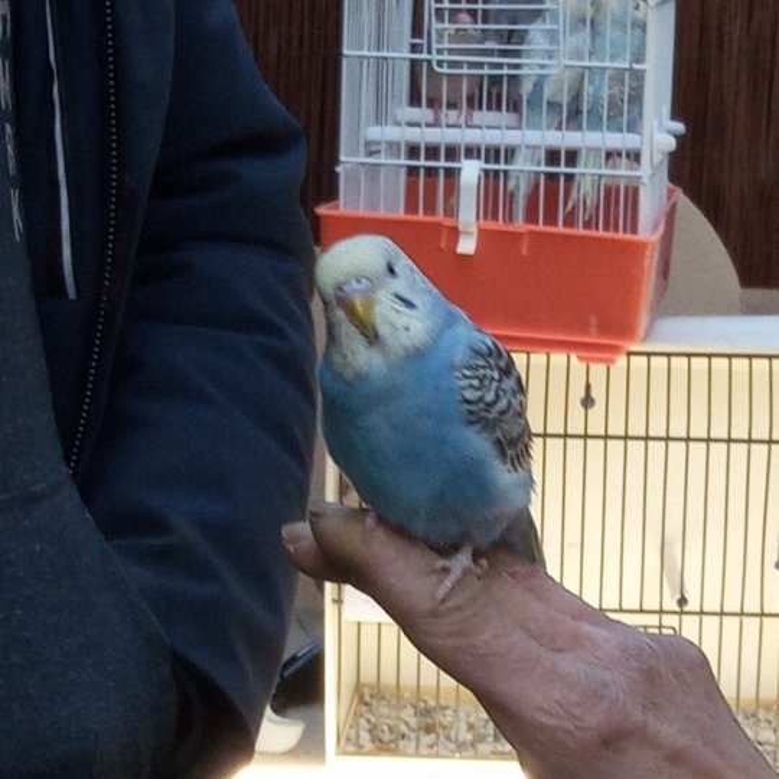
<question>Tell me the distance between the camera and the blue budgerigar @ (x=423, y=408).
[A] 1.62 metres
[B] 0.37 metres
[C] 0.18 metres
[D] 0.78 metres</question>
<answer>D</answer>
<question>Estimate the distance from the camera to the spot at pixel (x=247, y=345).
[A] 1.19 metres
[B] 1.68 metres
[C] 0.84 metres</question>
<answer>C</answer>
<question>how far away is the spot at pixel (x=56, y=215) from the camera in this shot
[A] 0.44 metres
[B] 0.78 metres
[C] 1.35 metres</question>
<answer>B</answer>
